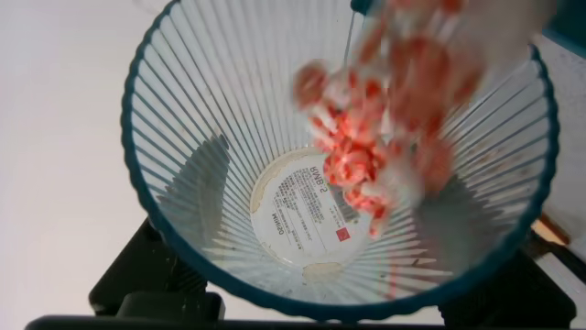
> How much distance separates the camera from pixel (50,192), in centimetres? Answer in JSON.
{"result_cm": 38.8}
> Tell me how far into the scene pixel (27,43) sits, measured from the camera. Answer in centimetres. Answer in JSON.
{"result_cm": 36.2}
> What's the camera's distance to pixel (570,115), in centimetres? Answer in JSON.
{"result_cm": 29.8}
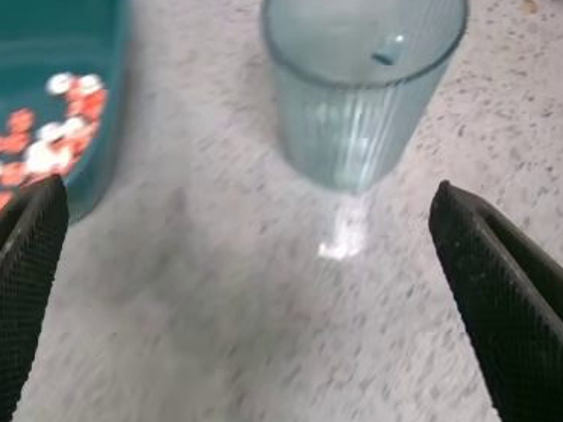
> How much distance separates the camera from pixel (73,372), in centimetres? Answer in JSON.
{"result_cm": 25.8}
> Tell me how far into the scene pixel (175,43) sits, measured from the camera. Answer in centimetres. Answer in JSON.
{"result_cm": 34.8}
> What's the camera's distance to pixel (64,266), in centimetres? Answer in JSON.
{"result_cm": 28.3}
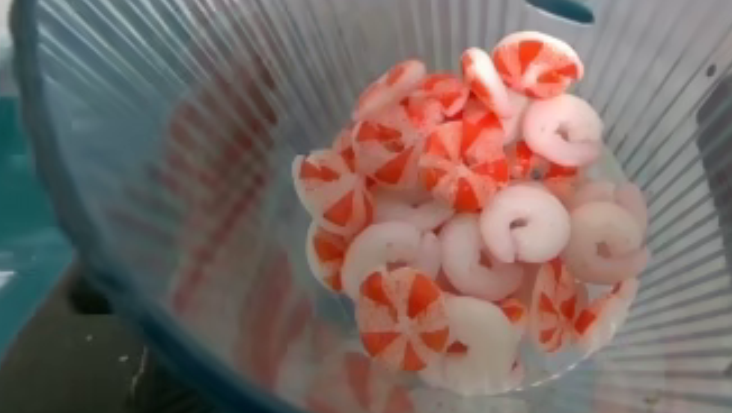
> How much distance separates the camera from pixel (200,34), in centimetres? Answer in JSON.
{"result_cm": 11.2}
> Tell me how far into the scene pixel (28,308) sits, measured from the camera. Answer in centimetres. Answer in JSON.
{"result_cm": 29.2}
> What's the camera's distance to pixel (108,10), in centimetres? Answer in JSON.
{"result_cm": 9.4}
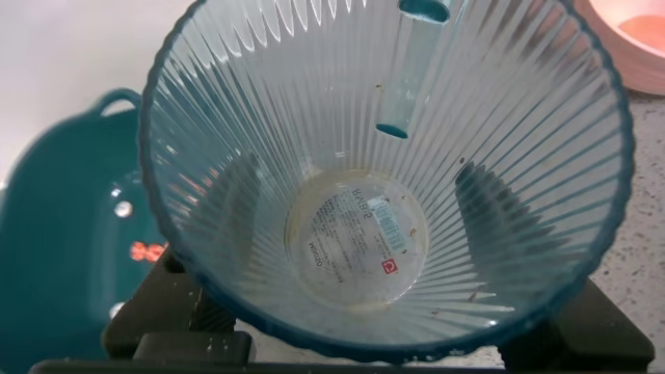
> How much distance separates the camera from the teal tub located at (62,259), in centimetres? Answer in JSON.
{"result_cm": 30.3}
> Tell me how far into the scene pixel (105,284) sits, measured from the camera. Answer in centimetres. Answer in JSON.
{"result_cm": 31.7}
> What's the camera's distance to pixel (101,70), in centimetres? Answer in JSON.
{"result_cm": 33.3}
